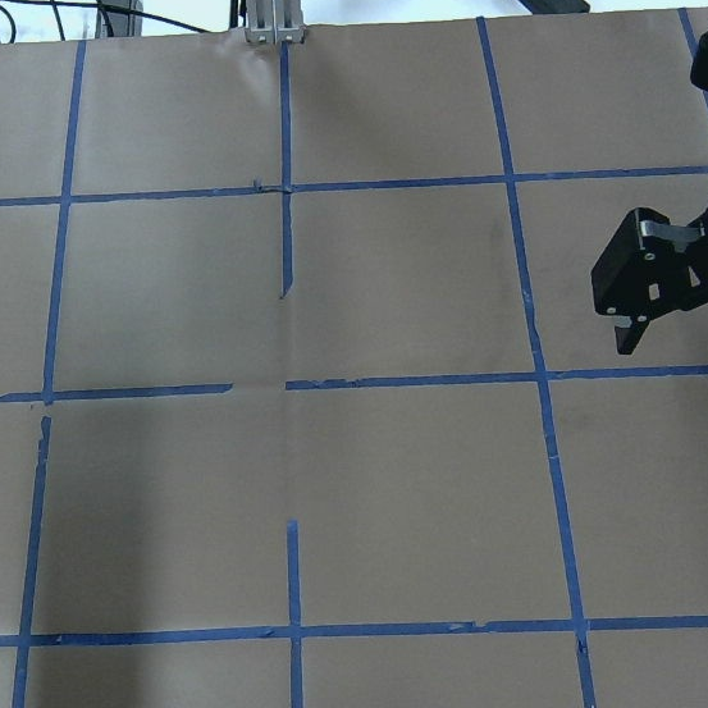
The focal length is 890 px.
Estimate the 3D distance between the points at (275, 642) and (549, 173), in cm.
57.9
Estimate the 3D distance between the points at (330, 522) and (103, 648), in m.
0.232
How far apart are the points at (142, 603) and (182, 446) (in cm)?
15.5
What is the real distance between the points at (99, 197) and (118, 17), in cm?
33.6
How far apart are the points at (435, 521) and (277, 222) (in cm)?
36.4
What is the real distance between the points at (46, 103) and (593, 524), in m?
0.760
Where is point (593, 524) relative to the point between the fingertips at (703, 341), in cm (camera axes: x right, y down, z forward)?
3.7, 14.7, 28.2
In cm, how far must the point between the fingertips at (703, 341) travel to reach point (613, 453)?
32.8
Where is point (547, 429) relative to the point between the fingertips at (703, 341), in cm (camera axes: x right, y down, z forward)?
0.8, 6.3, 32.4
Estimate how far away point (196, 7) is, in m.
1.216
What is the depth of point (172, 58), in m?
1.074
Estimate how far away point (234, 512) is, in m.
0.833
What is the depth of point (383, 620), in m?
0.785
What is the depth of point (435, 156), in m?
0.990
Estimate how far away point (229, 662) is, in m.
0.775
